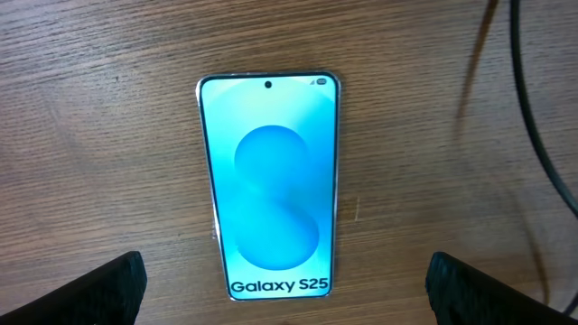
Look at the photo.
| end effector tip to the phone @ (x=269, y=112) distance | 8 cm |
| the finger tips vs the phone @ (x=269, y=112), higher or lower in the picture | lower |
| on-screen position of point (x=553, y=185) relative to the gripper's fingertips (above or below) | above |
